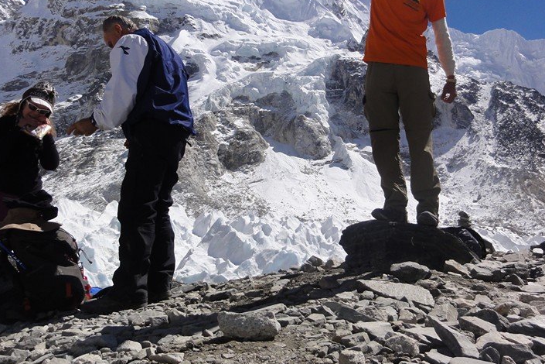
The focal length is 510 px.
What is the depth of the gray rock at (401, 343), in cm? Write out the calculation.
Endpoints: (387, 338), (418, 354)
True span ≈ 13.1 cm
Span in the image = √((418 - 387)² + (354 - 338)²) = 35 px
Distance from the camera = focal length × true span / span in the image = 510 × 13.1 / 35 = 190.9 cm
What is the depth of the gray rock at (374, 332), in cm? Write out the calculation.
Endpoints: (354, 329), (393, 329)
True span ≈ 15.7 cm
Span in the image = 393 - 354 = 39 px
Distance from the camera = focal length × true span / span in the image = 510 × 15.7 / 39 = 205.3 cm
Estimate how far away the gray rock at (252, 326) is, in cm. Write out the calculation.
Endpoints: (218, 325), (280, 327)
True span ≈ 26.4 cm
Span in the image = √((280 - 218)² + (327 - 325)²) = 62 px
Distance from the camera = focal length × true span / span in the image = 510 × 26.4 / 62 = 217.2 cm
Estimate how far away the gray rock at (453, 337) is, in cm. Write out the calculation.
Endpoints: (428, 320), (479, 354)
True span ≈ 22.9 cm
Span in the image = √((479 - 428)² + (354 - 320)²) = 61 px
Distance from the camera = focal length × true span / span in the image = 510 × 22.9 / 61 = 191.5 cm
